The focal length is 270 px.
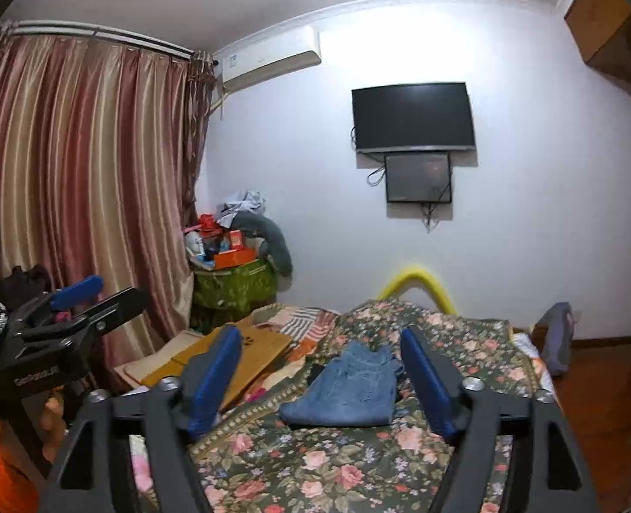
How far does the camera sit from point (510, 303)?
1.376 meters

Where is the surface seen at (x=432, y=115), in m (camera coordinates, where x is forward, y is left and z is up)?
(1.310, -0.677, 0.829)

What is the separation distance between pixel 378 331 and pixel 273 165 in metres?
1.486

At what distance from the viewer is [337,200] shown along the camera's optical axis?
175.3cm

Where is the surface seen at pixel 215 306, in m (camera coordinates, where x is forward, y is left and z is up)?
(1.782, 0.712, -0.350)

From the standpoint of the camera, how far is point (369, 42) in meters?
1.383

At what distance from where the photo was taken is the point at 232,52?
1750 mm

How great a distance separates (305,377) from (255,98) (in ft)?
6.636

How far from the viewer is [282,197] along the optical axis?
1.918m

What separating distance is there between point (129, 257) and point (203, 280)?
21.93 inches

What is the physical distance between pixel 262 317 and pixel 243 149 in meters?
1.401

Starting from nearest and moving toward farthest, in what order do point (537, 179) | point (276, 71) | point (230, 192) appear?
1. point (537, 179)
2. point (276, 71)
3. point (230, 192)

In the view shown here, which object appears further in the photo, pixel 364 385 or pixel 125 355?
pixel 125 355

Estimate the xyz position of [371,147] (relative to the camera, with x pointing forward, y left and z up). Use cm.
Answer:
(151.5, -33.6, 66.4)

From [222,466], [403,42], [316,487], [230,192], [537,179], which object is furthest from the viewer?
[230,192]

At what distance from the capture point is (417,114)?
134.4cm

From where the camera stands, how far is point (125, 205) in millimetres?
1413

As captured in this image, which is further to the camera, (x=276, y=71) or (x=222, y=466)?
(x=276, y=71)

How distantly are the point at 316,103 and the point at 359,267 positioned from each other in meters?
1.187

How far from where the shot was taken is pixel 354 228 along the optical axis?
1.745m

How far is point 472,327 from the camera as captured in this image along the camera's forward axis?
2.548 ft

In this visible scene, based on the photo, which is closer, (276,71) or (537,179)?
(537,179)

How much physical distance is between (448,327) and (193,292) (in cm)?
169.3
